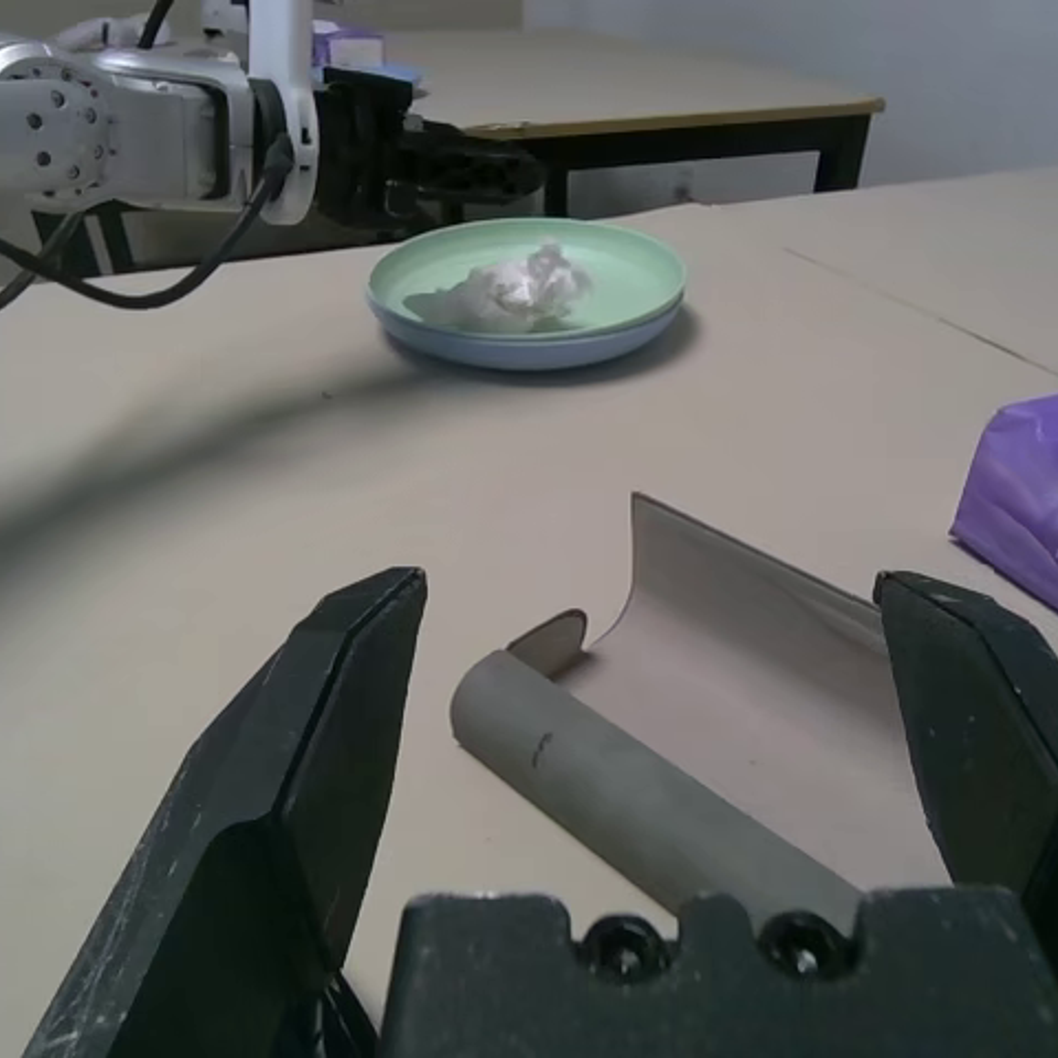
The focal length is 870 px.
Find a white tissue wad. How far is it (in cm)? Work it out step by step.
Pixel: (534, 292)
Opposite edges: (435, 325), (583, 270)
Span in pixels = sqrt((583 - 435)^2 + (325 - 270)^2) = 158 px
Physical span ≈ 8.7 cm
Depth = focal length * physical span / span in pixels = 870 * 8.7 / 158 = 47.9 cm
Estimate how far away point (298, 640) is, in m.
0.099
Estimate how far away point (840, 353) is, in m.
0.502
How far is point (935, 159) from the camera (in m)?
1.627
